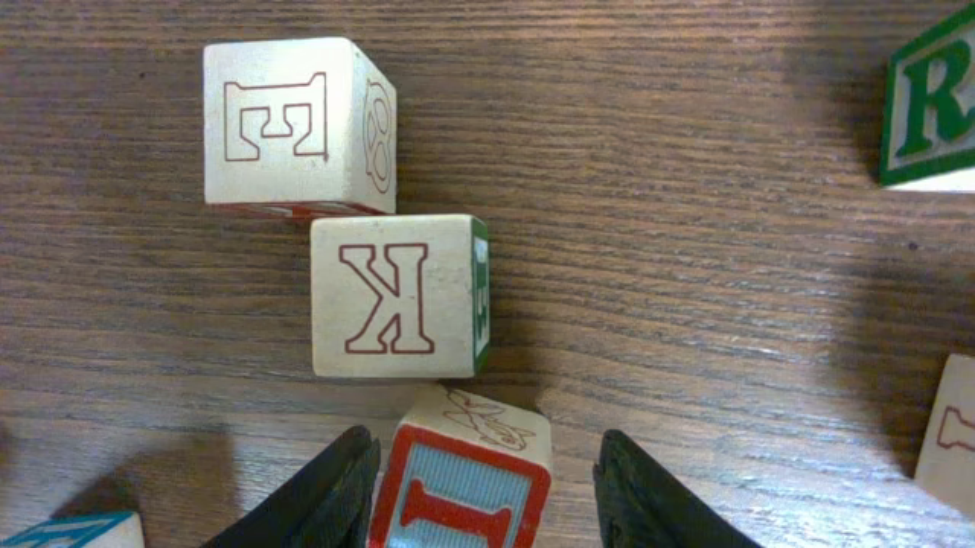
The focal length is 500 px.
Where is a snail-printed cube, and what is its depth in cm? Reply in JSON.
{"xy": [299, 96], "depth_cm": 9.2}
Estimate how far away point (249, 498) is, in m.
0.127
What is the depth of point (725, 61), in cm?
11.3
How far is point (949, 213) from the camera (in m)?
0.108
